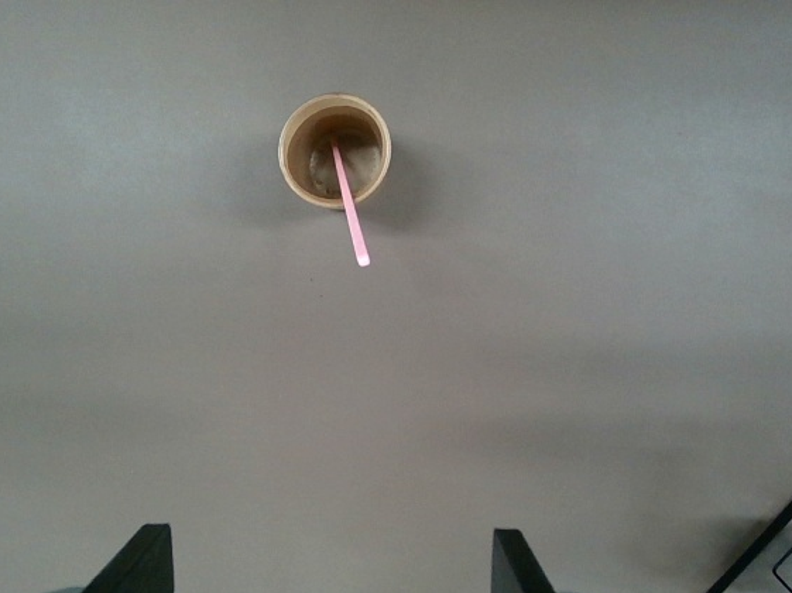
how far to strafe and how far to raise or lower to aim at the pink chopstick
[millimetres] Answer in a sentence. Answer: Go 6mm right and 92mm up.
Please tell me how far I should go up or down in the gripper frame to center on the tan-brown cup. [millimetres] Answer in a sentence. Answer: Offset is 206mm up.
how far do I still have to push forward to be even with the pink chopstick
[millimetres] Tell me briefly. Answer: Close to 185mm.
In the direction the gripper is pointing, how far off is the tan-brown cup? [millimetres] Tell me briefly. Answer: Around 304mm forward.
